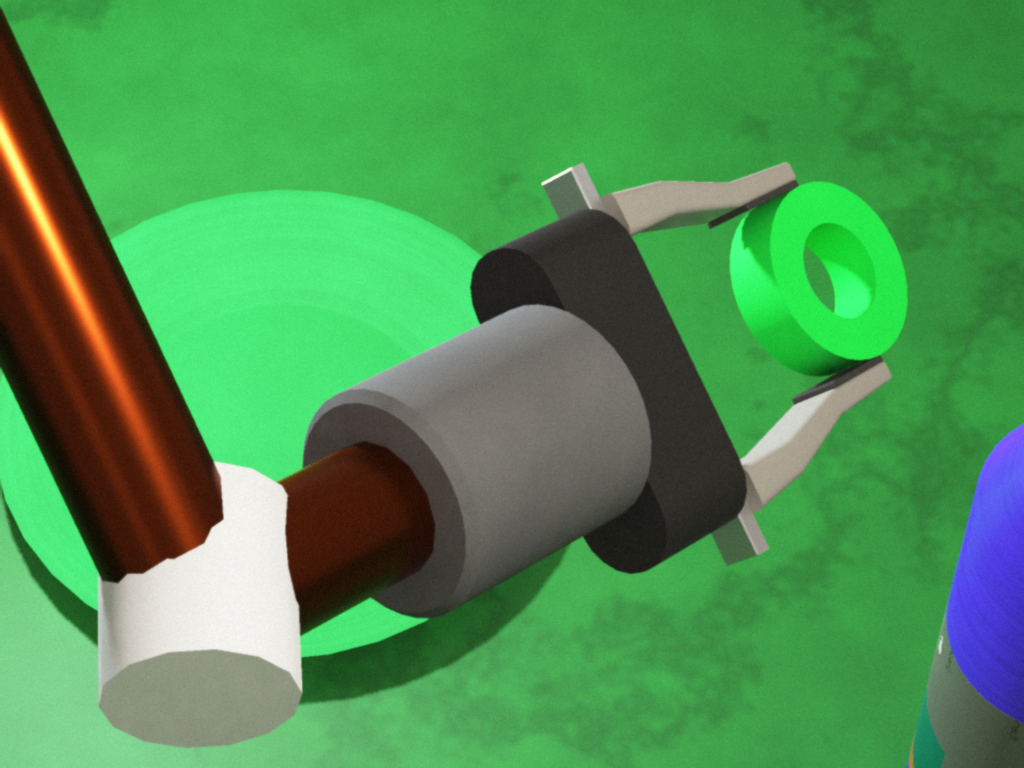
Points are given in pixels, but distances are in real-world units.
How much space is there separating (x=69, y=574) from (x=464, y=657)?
16.8cm

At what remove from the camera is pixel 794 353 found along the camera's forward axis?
0.98 meters

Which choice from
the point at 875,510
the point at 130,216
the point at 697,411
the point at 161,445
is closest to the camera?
the point at 161,445

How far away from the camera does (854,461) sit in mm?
1342

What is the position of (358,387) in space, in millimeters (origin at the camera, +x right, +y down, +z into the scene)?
(-42, 1, 852)

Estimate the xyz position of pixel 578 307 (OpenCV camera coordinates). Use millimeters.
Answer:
(19, -22, 898)

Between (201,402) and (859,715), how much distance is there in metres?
0.32

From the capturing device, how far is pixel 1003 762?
1.12 metres

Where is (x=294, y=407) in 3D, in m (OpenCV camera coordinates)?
(-0.095, 0.010, 1.350)

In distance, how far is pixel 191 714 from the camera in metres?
0.80

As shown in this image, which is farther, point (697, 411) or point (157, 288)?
point (157, 288)

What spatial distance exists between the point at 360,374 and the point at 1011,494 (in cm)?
40.2

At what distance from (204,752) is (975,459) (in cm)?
35.8

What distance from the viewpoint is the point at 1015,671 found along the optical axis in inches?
42.21

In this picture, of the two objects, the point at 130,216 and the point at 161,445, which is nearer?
the point at 161,445

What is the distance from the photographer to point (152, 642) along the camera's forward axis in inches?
30.52

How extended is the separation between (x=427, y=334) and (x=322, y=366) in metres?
0.05

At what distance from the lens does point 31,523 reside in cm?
129.5

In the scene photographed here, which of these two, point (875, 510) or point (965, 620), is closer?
point (965, 620)

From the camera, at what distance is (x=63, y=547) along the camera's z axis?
129.1 cm

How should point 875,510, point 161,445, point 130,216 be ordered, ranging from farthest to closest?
point 130,216, point 875,510, point 161,445

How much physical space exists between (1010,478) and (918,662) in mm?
260

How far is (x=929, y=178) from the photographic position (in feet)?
4.70
